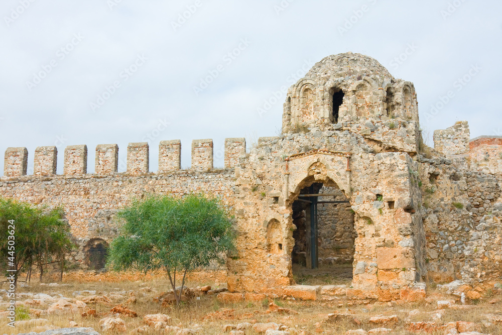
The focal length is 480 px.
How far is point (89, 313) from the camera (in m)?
10.816
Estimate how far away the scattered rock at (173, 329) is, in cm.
929.7
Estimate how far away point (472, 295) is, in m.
10.242
